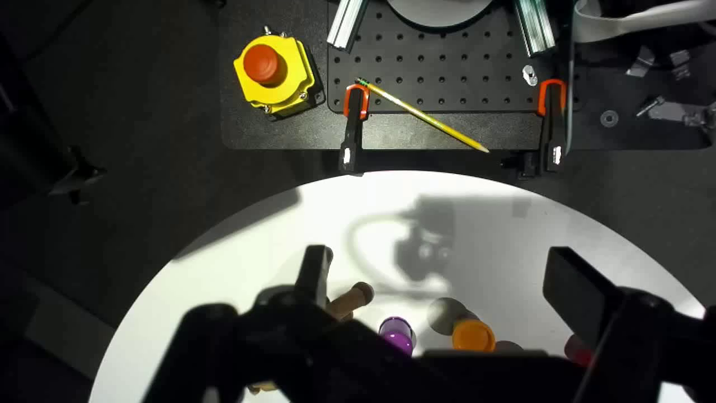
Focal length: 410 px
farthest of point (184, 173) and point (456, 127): Point (184, 173).
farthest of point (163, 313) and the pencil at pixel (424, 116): Point (163, 313).
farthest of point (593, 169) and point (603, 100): Point (593, 169).
